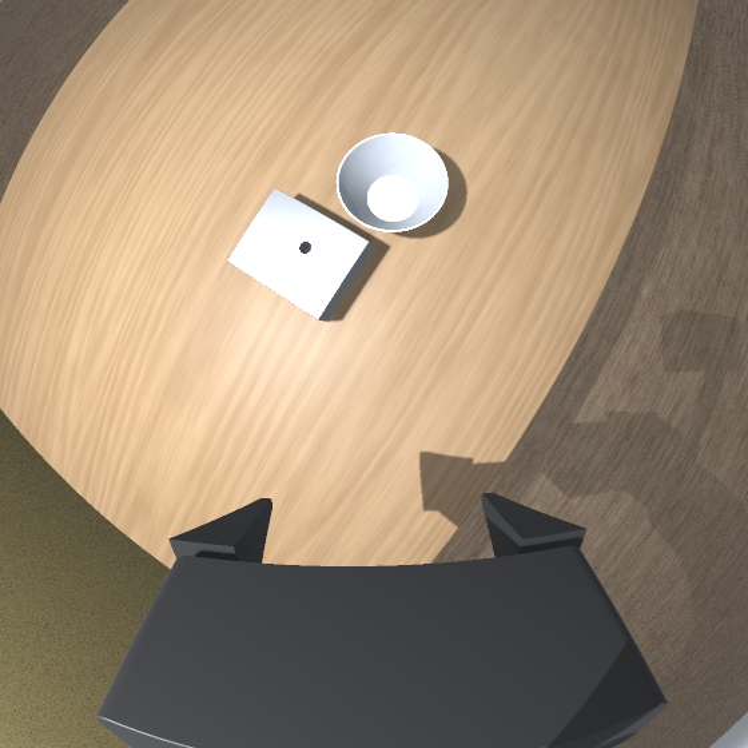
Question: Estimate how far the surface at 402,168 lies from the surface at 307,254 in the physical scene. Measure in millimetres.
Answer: About 117 mm

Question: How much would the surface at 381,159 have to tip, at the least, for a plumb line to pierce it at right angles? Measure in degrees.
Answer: About 64 deg

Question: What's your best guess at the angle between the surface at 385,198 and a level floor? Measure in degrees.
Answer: About 0 deg

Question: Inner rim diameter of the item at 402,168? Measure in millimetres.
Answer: About 84 mm

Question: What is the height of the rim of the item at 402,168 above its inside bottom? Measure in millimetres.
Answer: About 42 mm

